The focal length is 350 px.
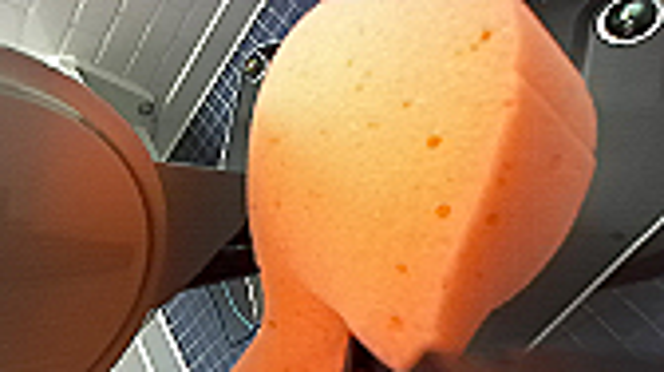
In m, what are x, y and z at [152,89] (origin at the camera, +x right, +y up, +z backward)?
(-0.552, 0.325, -1.115)

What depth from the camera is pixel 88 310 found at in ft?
0.395

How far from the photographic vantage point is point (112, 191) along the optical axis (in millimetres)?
122

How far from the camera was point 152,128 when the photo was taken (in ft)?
3.854

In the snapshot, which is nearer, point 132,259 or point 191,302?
point 132,259

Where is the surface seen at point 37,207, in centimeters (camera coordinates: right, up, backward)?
(-8.8, -0.6, -10.6)

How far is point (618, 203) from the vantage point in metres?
0.379

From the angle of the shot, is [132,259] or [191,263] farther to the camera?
[191,263]

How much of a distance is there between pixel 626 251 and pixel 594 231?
0.106ft

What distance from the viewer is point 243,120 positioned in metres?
0.684

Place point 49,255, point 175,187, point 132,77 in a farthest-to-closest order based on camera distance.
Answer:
1. point 132,77
2. point 175,187
3. point 49,255

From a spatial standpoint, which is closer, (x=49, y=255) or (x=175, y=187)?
(x=49, y=255)

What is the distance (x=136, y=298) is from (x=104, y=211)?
37 millimetres

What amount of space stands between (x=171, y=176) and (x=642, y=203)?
46.7 centimetres

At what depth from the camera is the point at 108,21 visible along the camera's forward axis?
0.942 meters

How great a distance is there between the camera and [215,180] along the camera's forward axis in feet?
0.666

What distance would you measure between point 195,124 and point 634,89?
110.8 cm

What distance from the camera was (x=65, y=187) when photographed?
0.110 metres

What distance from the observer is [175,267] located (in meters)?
0.186

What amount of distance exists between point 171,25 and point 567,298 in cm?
117.2

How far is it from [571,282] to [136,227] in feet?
1.390

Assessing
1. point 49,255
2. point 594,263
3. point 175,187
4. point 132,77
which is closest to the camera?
point 49,255

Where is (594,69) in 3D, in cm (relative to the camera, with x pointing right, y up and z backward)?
(32.2, 14.2, -40.5)
